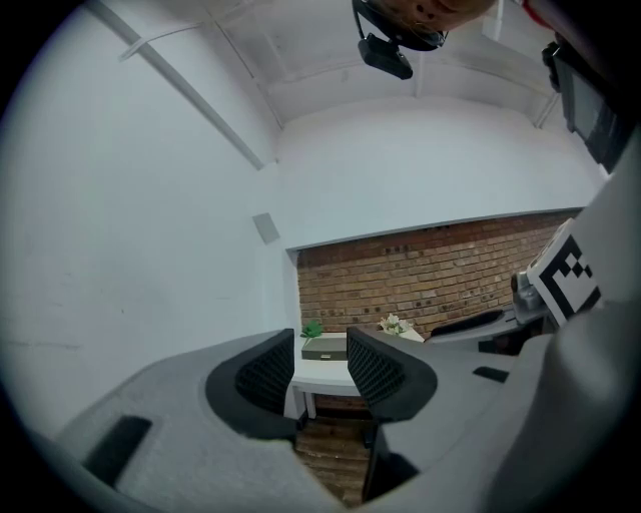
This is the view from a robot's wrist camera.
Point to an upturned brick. upturned brick not found
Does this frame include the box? yes
